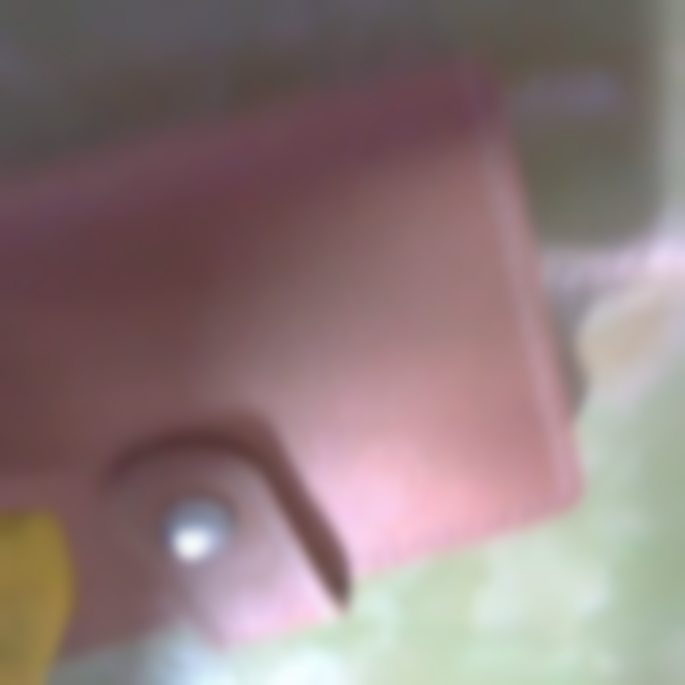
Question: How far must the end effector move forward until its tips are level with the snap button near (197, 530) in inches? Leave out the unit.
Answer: 0.3

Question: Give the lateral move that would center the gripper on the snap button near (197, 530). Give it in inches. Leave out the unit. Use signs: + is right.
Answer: -1.5

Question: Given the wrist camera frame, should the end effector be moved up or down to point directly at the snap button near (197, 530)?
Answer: down

